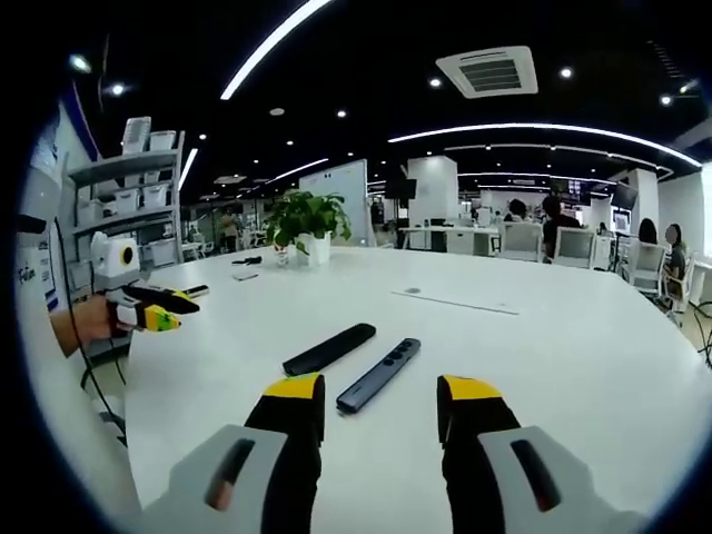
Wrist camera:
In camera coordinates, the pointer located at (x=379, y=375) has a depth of 23.7 centimetres.
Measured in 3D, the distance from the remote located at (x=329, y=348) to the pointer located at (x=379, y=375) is 8.5 centimetres.
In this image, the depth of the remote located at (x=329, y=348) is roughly 29.1 centimetres.
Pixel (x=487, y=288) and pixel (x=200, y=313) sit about 69.6 centimetres from each other.
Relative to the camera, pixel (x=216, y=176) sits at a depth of 475.9 centimetres.
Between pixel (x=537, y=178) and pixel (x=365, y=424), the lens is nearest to pixel (x=365, y=424).
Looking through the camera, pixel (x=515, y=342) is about 29.4 centimetres away.
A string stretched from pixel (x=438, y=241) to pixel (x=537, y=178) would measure 398.4 centimetres.
